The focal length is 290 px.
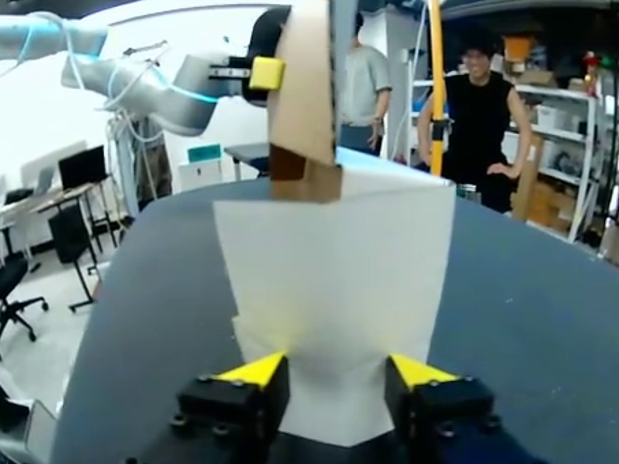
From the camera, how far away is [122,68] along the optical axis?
401 millimetres

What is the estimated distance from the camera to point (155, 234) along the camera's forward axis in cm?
45.1

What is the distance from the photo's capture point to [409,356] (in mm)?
114

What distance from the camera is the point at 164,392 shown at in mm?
161

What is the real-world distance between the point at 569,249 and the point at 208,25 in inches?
138.30

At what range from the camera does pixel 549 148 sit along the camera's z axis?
172.2 centimetres

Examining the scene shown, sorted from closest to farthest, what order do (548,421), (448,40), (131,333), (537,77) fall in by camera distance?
(548,421)
(131,333)
(537,77)
(448,40)

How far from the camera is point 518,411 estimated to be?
12.0 cm

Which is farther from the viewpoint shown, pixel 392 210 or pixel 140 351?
pixel 140 351

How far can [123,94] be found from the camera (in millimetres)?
401

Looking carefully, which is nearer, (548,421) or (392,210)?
(392,210)

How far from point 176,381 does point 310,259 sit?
16.1 centimetres

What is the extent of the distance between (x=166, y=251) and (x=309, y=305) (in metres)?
0.354

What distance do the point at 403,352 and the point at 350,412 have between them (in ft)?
0.129

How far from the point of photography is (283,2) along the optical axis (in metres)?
2.516

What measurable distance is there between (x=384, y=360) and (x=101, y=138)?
11.029 ft

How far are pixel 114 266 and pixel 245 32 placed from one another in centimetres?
322.3

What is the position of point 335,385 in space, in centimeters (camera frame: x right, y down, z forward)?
(1.0, 6.5, 10.8)

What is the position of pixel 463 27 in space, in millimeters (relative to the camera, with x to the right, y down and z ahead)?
(1889, -2676, 2575)

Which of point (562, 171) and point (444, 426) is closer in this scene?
point (444, 426)

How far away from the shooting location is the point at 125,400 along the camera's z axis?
14.8 centimetres

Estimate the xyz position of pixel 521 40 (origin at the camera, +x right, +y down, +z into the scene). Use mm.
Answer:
(1880, -1829, 1635)

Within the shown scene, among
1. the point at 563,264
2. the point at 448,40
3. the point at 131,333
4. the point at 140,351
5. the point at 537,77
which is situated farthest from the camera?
the point at 448,40
